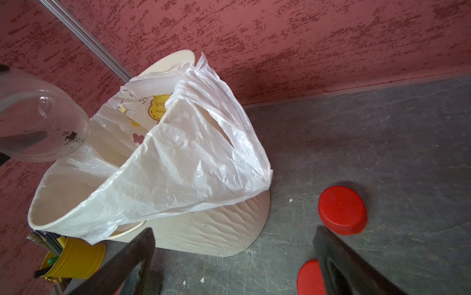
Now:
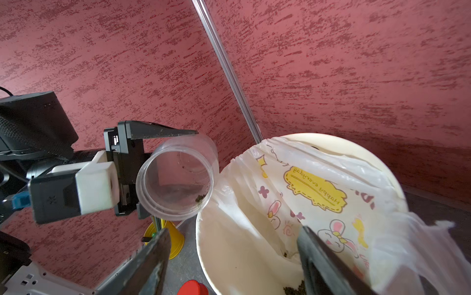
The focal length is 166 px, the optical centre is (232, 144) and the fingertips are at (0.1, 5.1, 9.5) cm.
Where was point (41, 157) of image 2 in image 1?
out of view
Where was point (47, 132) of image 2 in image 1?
out of view
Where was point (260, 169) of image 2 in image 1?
[127, 118]
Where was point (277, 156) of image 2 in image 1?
[136, 97]
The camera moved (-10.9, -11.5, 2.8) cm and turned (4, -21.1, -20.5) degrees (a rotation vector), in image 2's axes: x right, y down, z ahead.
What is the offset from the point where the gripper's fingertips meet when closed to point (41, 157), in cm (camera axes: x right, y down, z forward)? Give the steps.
In image 1: out of view, so can't triangulate
Estimated depth ~ 17.6 cm
Right of the camera ~ -20.4 cm
Down from the camera ~ 1.3 cm
From the fingertips = (right, down, depth) - fingertips = (-20.4, 1.3, 17.6) - (0.1, 5.1, 9.5) = (-20.5, -3.8, 8.1) cm
Between the fingers? no
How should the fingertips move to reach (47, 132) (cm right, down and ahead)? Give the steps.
In image 1: out of view, so can't triangulate
Estimated depth ~ 18.2 cm
Right of the camera ~ -20.4 cm
Down from the camera ~ -1.2 cm
From the fingertips = (right, down, depth) - fingertips = (-20.4, -1.2, 18.2) - (0.1, 5.1, 9.5) = (-20.5, -6.3, 8.7) cm
Between the fingers? no
